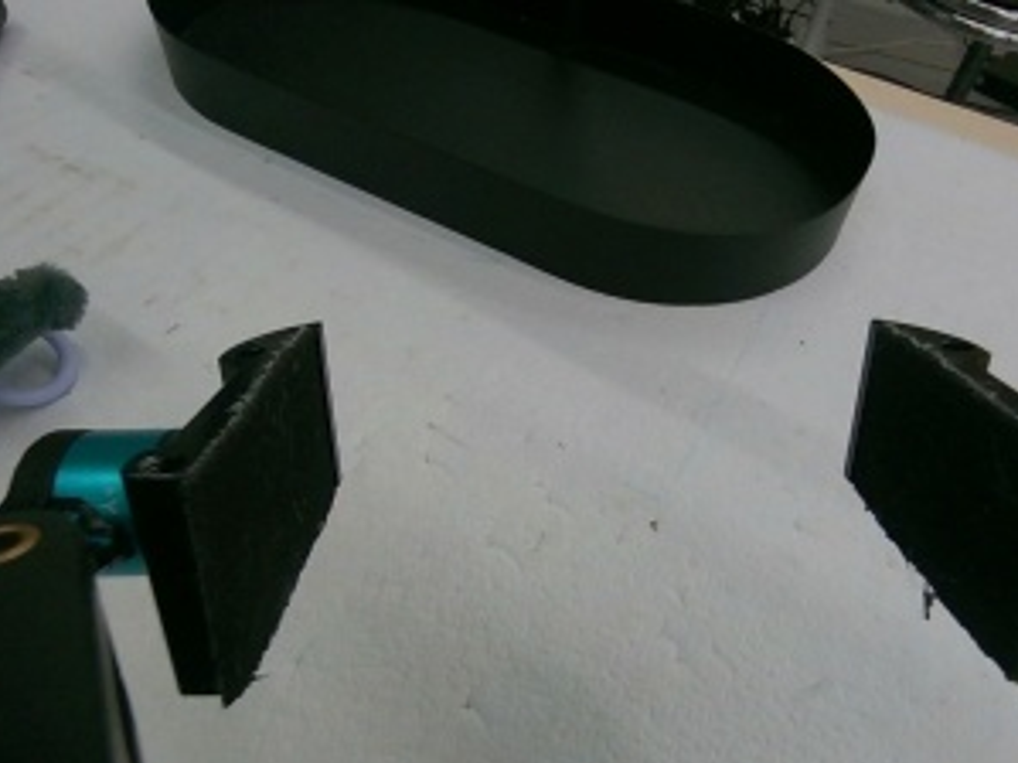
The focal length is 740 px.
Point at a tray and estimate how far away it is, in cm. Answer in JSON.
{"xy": [611, 134], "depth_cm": 29.8}
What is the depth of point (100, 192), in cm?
25.2
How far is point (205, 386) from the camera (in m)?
0.202
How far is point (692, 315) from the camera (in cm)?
23.5
